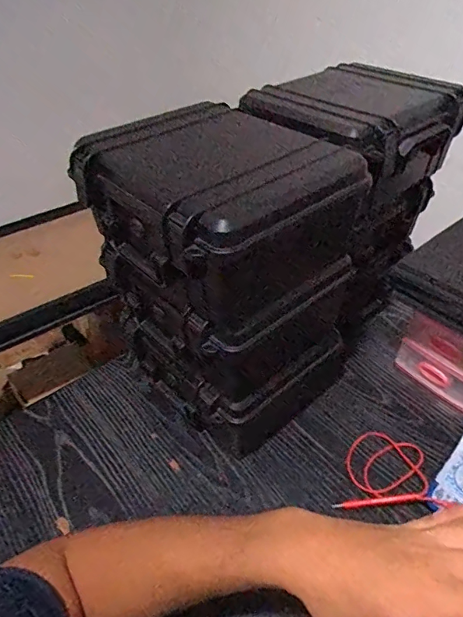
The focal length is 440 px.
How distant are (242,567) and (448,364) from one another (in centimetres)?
47.5

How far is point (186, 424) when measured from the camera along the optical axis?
2.084 feet

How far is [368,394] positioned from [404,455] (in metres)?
0.100

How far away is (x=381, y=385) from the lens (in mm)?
680

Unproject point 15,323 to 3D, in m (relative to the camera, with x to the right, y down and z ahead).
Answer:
(-0.335, 0.023, 0.685)

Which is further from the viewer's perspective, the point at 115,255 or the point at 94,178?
the point at 115,255

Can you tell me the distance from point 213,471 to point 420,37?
34.23 inches

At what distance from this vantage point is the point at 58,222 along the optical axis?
0.923m

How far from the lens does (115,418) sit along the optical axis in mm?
666

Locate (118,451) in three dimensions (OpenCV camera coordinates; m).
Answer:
(-0.164, 0.208, 0.644)

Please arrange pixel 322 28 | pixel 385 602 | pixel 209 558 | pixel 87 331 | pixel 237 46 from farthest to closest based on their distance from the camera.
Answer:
pixel 87 331
pixel 322 28
pixel 237 46
pixel 209 558
pixel 385 602

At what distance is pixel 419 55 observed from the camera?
0.866 metres

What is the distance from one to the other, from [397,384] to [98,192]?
0.515 m

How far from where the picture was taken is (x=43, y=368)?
1015 millimetres

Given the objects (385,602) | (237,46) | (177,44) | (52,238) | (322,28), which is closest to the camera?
(385,602)

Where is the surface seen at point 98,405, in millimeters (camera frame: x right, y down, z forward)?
(-204, 148, 680)

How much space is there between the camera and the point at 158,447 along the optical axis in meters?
0.633

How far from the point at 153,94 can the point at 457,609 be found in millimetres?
573

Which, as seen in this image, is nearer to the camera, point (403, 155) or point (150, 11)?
point (150, 11)

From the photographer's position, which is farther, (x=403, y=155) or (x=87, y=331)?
(x=87, y=331)

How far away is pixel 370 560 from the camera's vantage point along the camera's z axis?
11.83 inches

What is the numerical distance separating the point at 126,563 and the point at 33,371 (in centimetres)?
74.7

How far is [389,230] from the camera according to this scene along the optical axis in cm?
67.5
